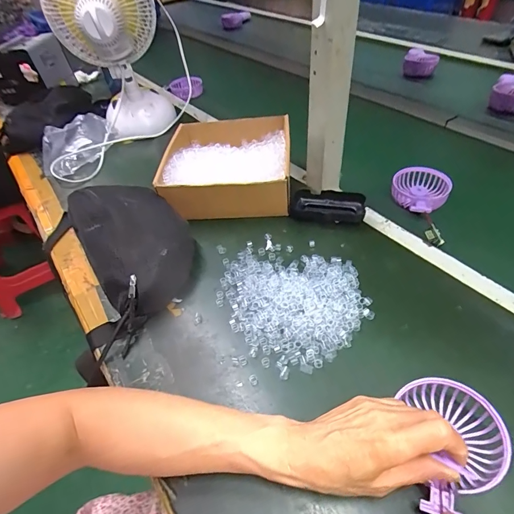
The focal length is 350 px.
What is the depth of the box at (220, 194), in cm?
59.3
